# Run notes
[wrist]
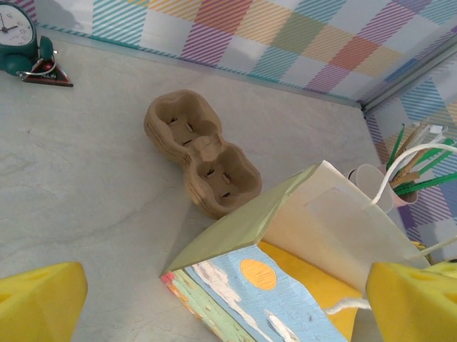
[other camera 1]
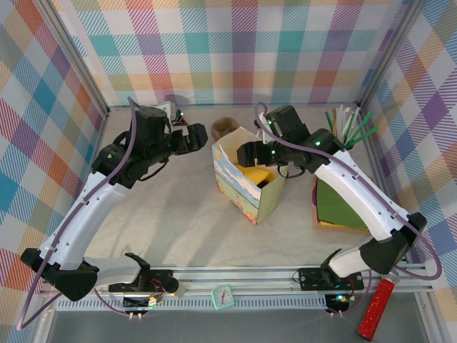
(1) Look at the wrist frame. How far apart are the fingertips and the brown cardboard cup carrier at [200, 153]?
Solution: 34.0cm.
